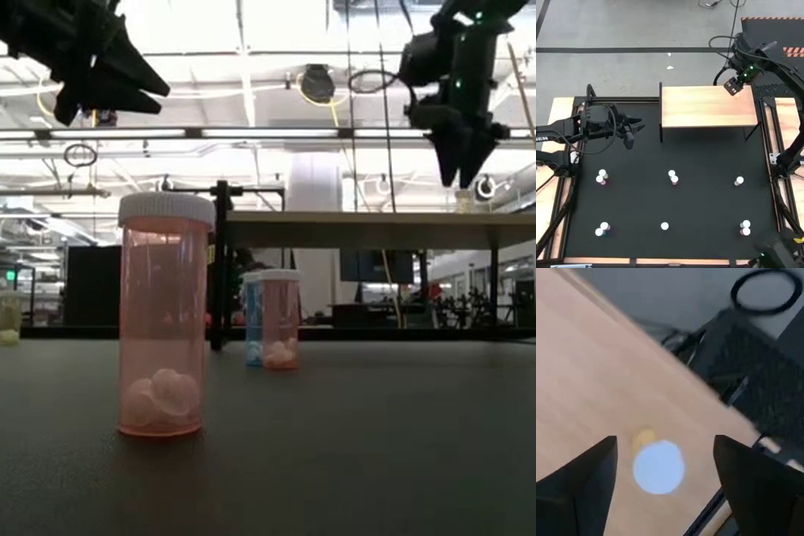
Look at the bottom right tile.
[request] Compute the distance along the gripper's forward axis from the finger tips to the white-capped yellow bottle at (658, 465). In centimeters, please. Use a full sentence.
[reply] Moving straight along its axis, the tool tip reaches the level of the white-capped yellow bottle at (658, 465) after 0.8 centimeters.
